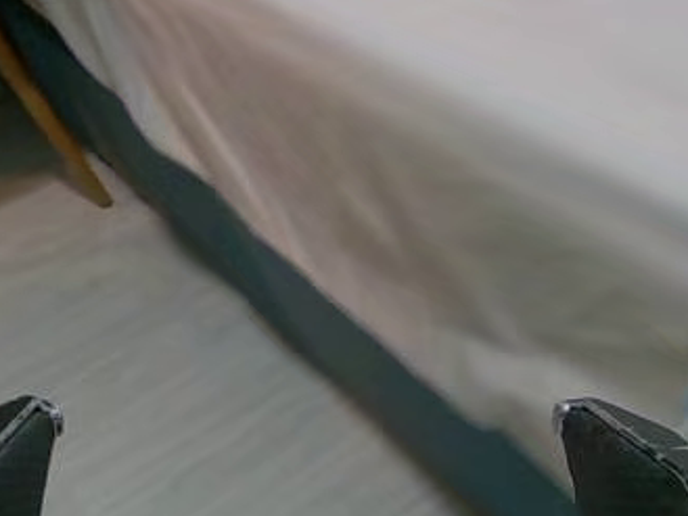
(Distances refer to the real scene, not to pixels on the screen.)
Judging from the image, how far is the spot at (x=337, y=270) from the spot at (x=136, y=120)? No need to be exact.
Approximately 0.34 m
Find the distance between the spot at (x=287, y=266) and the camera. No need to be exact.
Approximately 0.85 m
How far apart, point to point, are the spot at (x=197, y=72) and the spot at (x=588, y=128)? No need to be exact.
Approximately 0.42 m
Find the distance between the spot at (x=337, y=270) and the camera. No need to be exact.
Approximately 0.73 m
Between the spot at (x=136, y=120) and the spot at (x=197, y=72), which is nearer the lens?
The spot at (x=197, y=72)
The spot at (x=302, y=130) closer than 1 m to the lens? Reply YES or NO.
YES
